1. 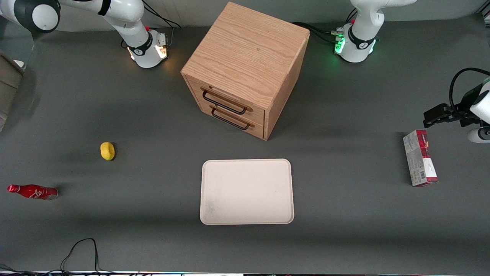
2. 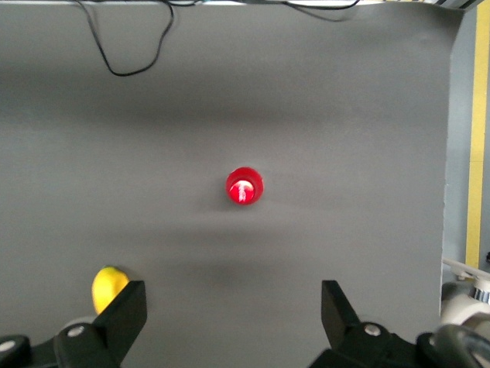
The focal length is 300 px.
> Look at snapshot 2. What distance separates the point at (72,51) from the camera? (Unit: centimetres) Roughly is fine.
50 centimetres
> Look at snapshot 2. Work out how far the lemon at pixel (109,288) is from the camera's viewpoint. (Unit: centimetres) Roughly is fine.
47 centimetres
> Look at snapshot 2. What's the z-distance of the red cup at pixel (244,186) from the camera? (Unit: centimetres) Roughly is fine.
32 centimetres
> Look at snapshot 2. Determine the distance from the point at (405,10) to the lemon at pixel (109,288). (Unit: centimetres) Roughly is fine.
66 centimetres
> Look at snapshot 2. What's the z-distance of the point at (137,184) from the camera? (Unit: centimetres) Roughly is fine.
51 centimetres
